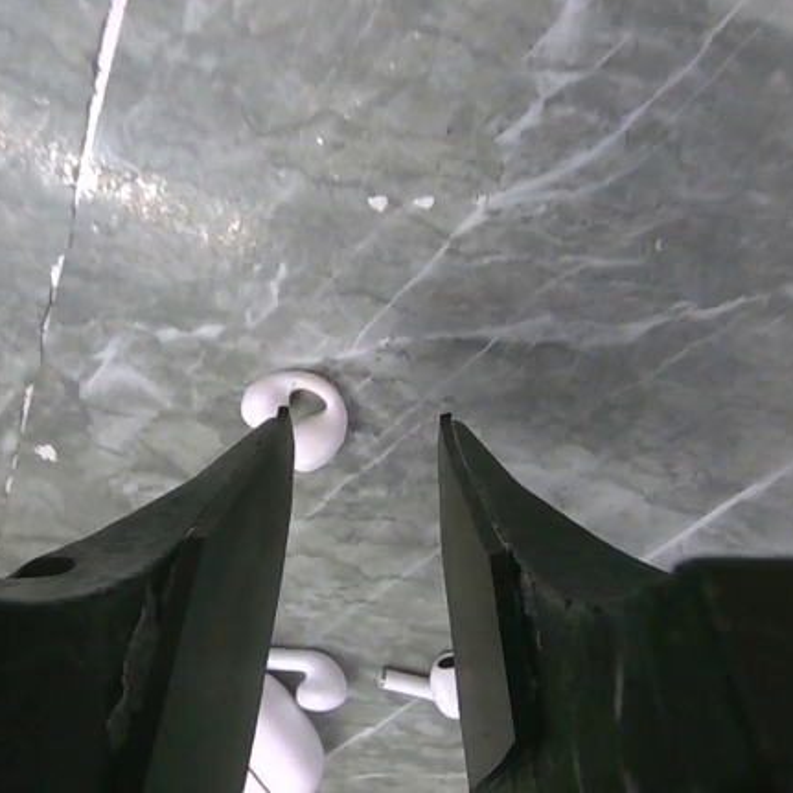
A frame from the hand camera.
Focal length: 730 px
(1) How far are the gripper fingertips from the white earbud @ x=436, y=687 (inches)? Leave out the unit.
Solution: 4.6
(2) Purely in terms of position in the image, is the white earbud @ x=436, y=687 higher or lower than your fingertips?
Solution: lower
